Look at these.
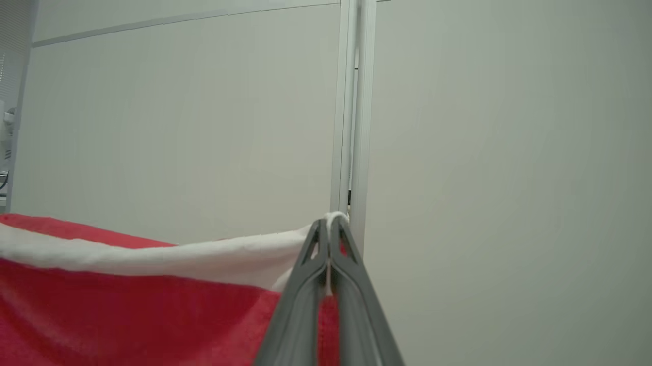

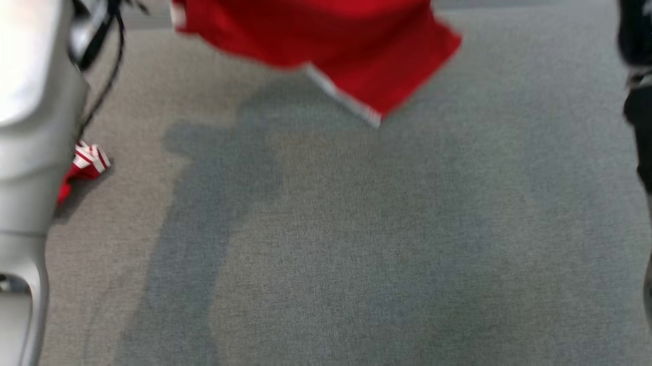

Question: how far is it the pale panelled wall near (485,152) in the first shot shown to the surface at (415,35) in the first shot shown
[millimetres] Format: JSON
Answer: {"value_mm": 264}

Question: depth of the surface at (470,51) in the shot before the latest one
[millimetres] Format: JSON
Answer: {"value_mm": 457}

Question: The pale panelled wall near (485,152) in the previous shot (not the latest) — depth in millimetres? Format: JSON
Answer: {"value_mm": 449}

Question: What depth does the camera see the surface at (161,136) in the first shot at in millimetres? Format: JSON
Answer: {"value_mm": 614}

